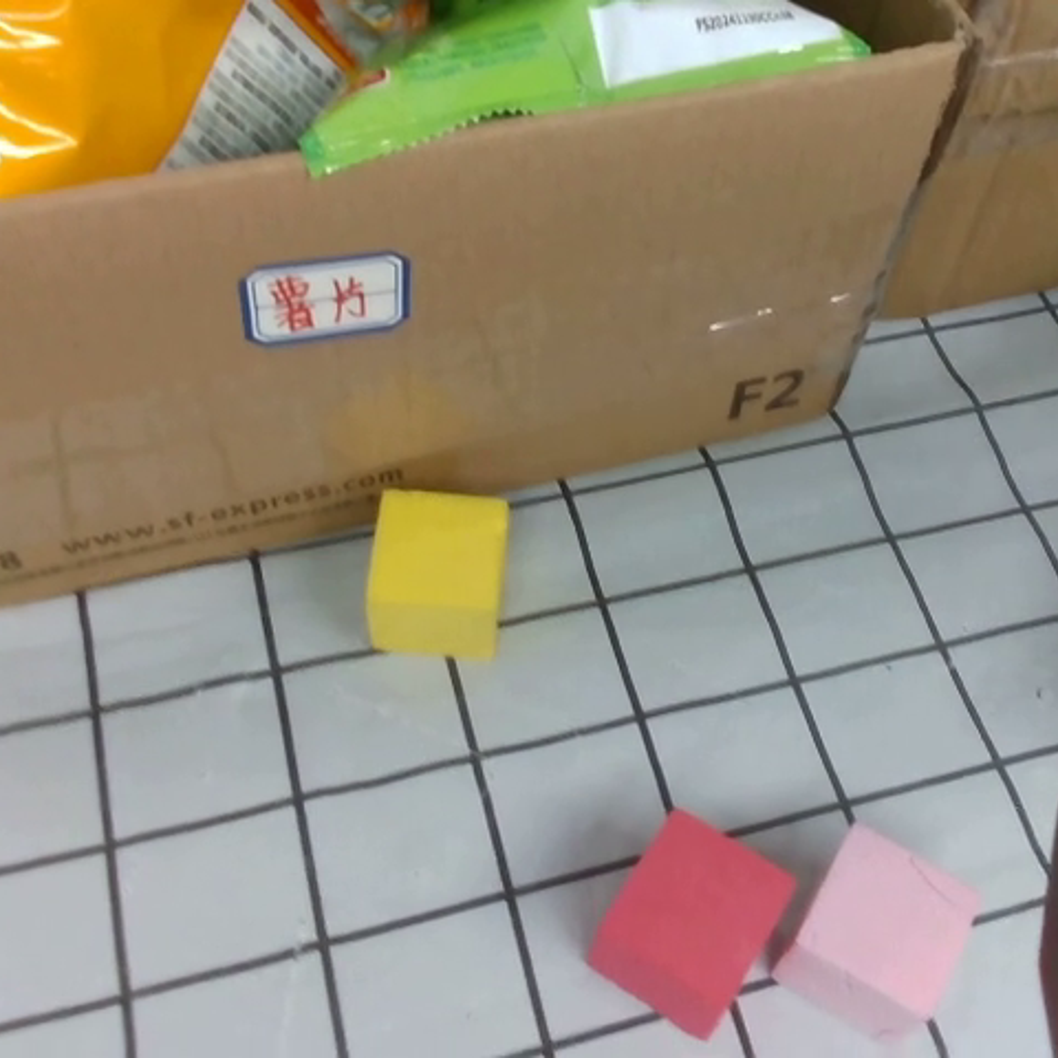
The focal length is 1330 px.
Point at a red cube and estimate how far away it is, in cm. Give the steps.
Pixel: (697, 913)
Endpoints: (643, 1001), (737, 842)
Size in the image = sqrt((737 - 643)^2 + (1001 - 842)^2) = 185 px
Real size: about 4.7 cm
Distance from the camera = focal length * real size / size in the image = 1330 * 4.7 / 185 = 33.8 cm
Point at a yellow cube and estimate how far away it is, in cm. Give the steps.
Pixel: (437, 549)
Endpoints: (428, 653), (444, 495)
Size in the image = sqrt((444 - 428)^2 + (653 - 495)^2) = 159 px
Real size: about 4.6 cm
Distance from the camera = focal length * real size / size in the image = 1330 * 4.6 / 159 = 38.5 cm
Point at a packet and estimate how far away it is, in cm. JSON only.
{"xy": [521, 56], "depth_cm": 30.4}
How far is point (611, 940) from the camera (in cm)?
31.6
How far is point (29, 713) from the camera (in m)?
0.366
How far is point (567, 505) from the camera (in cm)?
42.0
